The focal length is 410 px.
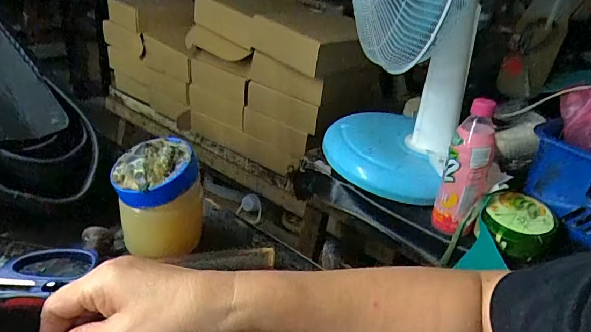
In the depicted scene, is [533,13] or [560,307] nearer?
[560,307]

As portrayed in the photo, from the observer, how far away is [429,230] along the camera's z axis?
2.202 feet

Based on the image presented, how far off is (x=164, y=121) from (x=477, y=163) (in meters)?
1.093

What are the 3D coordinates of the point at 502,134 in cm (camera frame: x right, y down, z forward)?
(36.9, -5.7, 73.7)

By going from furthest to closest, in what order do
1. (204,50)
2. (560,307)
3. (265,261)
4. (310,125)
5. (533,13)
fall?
(204,50) → (310,125) → (533,13) → (265,261) → (560,307)

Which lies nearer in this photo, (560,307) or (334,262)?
(560,307)

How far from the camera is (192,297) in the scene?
0.260 meters

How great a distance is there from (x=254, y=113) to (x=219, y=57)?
0.184 meters

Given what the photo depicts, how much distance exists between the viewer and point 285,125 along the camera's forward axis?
1.011m

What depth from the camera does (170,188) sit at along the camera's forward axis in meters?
0.353

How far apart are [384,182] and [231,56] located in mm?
577

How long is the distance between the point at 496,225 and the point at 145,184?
1.575 feet

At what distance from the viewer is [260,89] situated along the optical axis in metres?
1.018

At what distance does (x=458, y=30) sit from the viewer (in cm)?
56.8

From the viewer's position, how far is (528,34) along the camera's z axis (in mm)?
774

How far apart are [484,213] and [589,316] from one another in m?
0.379

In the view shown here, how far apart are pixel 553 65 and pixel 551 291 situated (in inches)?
26.89

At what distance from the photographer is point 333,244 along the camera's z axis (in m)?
1.078

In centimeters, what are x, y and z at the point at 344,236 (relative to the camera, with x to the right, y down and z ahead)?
(11.4, 16.6, 97.1)

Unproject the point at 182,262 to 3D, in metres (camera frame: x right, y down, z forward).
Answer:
(-0.102, 0.088, 0.374)

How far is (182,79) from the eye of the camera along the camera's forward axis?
1.224 metres

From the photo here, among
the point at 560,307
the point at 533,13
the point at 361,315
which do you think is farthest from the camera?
the point at 533,13

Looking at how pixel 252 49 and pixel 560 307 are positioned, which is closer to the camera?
pixel 560 307
